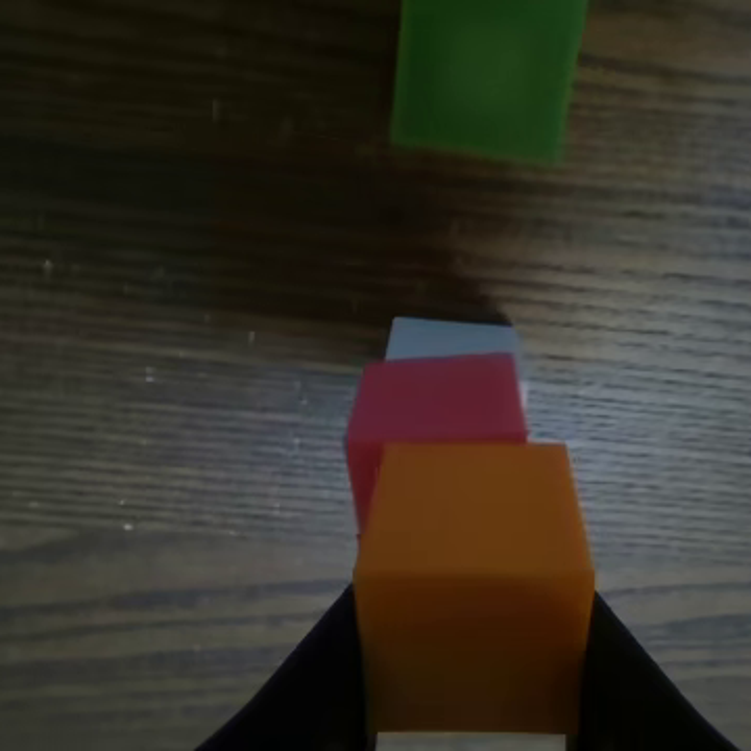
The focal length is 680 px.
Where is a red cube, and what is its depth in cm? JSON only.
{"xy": [434, 407], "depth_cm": 11.1}
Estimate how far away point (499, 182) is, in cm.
13.0
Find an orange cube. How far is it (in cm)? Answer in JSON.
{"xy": [476, 553], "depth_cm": 8.0}
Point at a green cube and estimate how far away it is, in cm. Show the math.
Pixel: (482, 76)
Edge pixels: (398, 66), (570, 82)
Size in the image = √((570 - 398)² + (82 - 66)²) = 173 px
Physical size ≈ 2.5 cm
Depth = focal length · physical size / size in the image = 680 · 2.5 / 173 = 9.8 cm
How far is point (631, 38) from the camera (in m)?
0.120
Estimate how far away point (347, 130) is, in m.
0.126
